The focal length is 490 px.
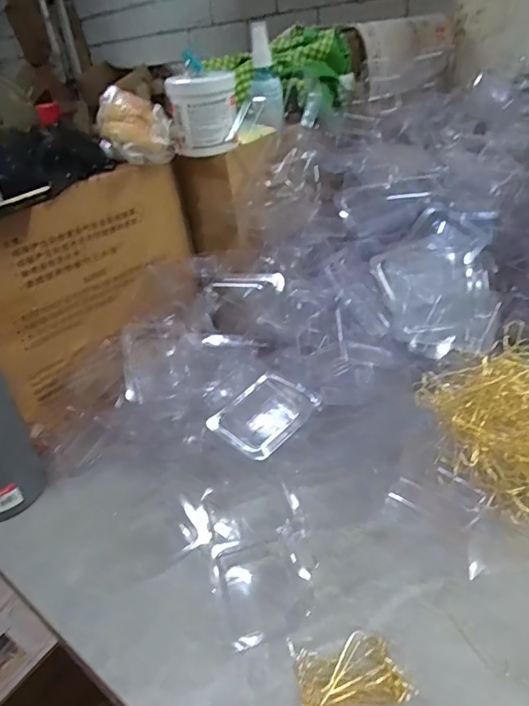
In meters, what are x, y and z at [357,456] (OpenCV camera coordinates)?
(0.095, 0.107, 0.506)

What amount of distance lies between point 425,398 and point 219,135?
1.235 feet

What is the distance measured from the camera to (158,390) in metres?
0.53

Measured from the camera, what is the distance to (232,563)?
0.43m

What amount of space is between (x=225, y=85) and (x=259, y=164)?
0.10 meters

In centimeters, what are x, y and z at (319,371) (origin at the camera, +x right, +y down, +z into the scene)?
(5.8, 2.0, 52.3)

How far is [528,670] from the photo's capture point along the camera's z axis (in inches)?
13.12

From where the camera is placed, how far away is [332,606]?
1.260ft

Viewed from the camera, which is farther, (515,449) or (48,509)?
(48,509)

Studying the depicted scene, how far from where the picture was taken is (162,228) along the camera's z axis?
0.62 metres

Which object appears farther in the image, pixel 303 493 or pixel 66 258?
pixel 66 258

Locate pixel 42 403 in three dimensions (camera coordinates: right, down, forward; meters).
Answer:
(-0.260, 0.059, 0.579)

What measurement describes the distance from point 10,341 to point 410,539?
0.44 m

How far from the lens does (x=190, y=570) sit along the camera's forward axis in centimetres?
42.7

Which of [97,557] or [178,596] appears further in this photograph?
[97,557]

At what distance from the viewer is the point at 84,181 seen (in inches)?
20.74

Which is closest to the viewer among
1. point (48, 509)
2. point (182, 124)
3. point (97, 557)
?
point (97, 557)

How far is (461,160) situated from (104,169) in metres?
0.41

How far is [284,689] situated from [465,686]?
0.12 metres

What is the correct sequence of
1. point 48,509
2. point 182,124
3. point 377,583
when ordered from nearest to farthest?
1. point 377,583
2. point 48,509
3. point 182,124

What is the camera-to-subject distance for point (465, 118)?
2.320 ft

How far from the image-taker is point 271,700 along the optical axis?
33.4 cm

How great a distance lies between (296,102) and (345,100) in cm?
7.3
